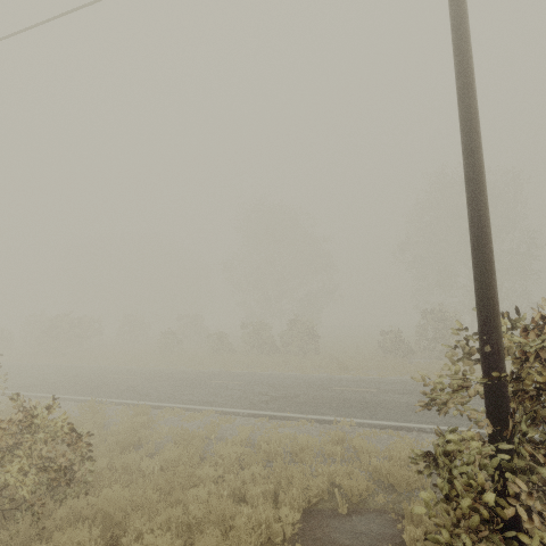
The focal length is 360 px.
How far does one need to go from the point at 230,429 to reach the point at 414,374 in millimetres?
11062

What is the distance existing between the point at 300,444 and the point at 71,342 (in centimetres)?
2698

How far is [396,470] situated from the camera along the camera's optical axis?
23.5 feet

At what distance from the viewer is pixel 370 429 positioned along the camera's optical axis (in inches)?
417

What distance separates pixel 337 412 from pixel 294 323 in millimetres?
14723

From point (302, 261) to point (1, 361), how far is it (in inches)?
1203

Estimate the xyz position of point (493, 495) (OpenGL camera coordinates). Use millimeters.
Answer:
(2401, -2411, -3973)

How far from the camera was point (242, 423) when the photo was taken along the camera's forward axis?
1166cm

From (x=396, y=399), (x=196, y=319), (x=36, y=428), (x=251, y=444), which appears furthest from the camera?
(x=196, y=319)

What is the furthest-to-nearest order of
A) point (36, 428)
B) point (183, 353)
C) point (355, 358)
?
point (183, 353) → point (355, 358) → point (36, 428)

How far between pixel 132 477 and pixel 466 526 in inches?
260

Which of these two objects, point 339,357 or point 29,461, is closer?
point 29,461

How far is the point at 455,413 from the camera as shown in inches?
246

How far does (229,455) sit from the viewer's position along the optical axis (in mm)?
8405

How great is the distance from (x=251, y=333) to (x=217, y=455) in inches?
721

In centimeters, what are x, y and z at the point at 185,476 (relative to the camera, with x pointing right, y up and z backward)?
(-167, -393, -743)

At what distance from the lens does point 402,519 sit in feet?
21.6

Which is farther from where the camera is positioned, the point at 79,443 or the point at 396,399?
the point at 396,399

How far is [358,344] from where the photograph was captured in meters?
32.4

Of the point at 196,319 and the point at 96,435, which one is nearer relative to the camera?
the point at 96,435

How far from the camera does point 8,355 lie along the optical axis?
3121 cm
